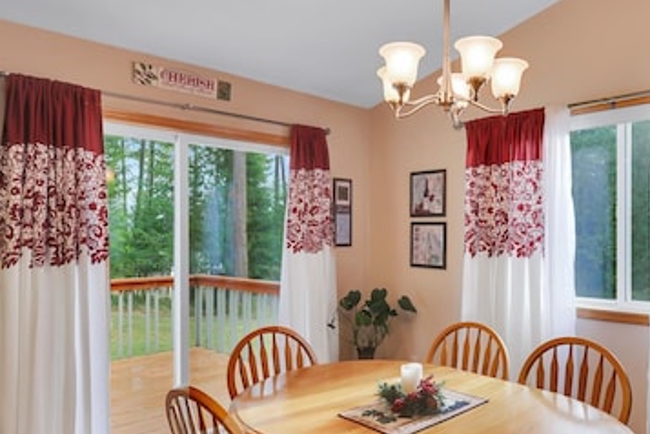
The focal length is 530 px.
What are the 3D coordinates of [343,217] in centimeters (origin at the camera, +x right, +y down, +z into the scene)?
(16, 1, 414)

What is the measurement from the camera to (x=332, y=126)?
4102 millimetres

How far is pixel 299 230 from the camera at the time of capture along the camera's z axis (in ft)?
12.3

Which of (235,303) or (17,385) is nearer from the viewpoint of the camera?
(17,385)

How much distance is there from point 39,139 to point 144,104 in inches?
24.9

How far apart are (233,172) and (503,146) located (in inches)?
70.6

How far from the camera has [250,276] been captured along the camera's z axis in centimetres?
386

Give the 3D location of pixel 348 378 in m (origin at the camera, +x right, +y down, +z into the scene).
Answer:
(0.11, 0.69, 2.27)

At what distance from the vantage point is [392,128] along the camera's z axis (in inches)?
164

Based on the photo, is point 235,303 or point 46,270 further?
point 235,303

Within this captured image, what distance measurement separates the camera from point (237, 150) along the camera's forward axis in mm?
3740

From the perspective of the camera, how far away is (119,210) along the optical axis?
3.30 meters

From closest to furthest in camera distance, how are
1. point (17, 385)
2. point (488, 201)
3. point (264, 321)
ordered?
point (17, 385) → point (488, 201) → point (264, 321)

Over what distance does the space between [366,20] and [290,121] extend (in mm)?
978

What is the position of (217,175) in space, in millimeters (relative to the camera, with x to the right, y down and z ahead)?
(-679, -261, 3662)

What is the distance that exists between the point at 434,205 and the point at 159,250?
1.85 m

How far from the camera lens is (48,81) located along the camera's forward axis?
285 cm

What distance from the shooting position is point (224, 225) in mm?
3727

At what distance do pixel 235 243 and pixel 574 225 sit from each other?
2.23 meters

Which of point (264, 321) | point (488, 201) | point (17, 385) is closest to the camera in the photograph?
point (17, 385)

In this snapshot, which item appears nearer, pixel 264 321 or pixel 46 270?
pixel 46 270

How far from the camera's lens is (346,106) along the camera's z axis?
4.19 meters

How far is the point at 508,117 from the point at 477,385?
181cm
